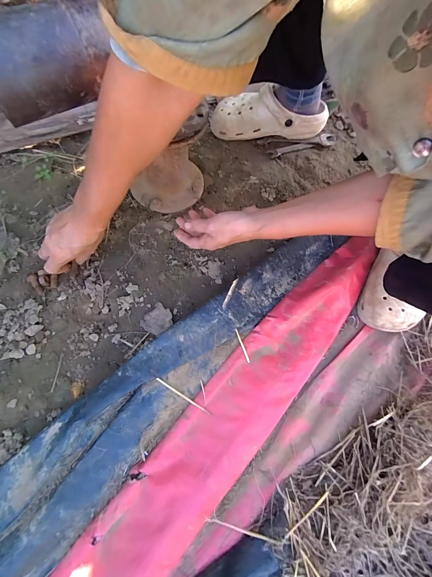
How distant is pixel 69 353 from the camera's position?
418 mm

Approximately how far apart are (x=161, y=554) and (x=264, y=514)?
13.5 cm

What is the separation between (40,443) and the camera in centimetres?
35.2

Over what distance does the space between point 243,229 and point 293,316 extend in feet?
0.590

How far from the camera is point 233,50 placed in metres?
0.186

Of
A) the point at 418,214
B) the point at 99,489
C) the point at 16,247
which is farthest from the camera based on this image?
the point at 16,247

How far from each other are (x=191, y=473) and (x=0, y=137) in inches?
27.80

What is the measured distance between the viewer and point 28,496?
13.14 inches

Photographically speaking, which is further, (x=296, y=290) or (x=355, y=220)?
(x=296, y=290)

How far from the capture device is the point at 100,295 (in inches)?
17.71

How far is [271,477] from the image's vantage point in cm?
36.2

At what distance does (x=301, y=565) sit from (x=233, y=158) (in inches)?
27.30

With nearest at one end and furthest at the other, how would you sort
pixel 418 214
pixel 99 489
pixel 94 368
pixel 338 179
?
pixel 418 214, pixel 99 489, pixel 94 368, pixel 338 179

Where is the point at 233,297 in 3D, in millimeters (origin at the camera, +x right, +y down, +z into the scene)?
(30, 15, 443)

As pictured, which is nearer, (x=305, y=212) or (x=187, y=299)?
(x=305, y=212)

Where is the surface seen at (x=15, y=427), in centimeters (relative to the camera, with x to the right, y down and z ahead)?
(-28.6, 19.8, 37.4)

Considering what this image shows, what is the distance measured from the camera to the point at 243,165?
595 mm

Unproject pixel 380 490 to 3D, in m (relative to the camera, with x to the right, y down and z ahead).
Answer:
(0.213, 0.261, 0.339)

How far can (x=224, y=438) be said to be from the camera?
0.372 meters

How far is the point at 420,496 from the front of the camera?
335mm

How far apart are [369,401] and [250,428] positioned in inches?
7.98

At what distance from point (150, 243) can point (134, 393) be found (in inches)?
10.26

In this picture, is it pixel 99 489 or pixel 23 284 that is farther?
pixel 23 284
